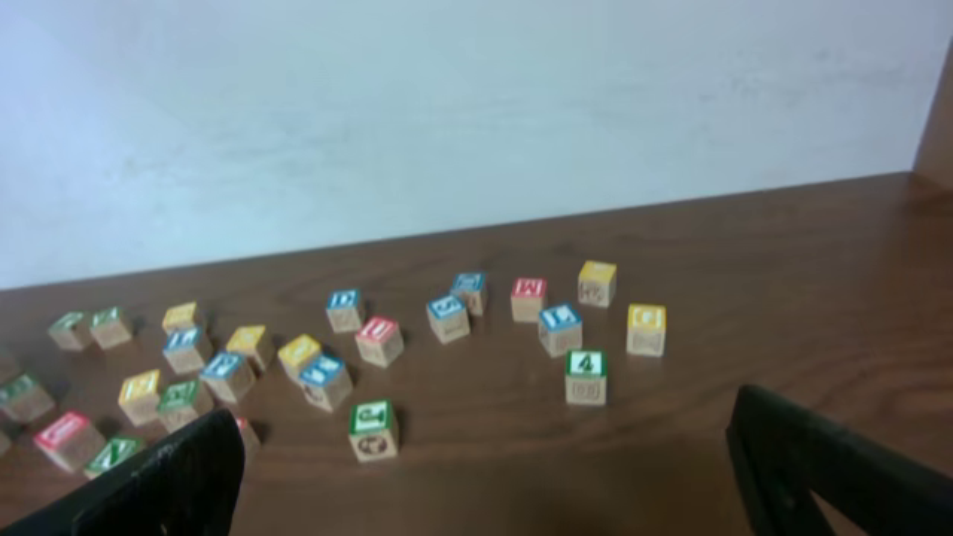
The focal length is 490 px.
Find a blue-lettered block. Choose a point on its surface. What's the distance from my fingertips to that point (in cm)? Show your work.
Where the fingertips would meet: at (470, 443), depth ≈ 9.5 cm
Blue-lettered block: at (325, 378), depth ≈ 39.7 cm
Ahead = object depth - fingertip depth = 39.7 - 9.5 = 30.2 cm
Right of the fingertips ≈ -12.0 cm
Down from the fingertips ≈ 5.8 cm
Total distance = √(ahead² + right² + down²) = √(30.2² + (-12.0)² + 5.8²) = 33.0 cm
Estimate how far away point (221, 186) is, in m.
0.605
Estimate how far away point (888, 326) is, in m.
0.405
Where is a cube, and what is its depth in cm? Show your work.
Position in the image: (646, 314)
Opposite edges: (644, 354), (648, 305)
Apparent size = √((648 - 644)² + (354 - 305)²) = 49 px
True size ≈ 4.2 cm
Depth = focal length × true size / apparent size = 490 × 4.2 / 49 = 42.0 cm
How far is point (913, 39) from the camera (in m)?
0.538
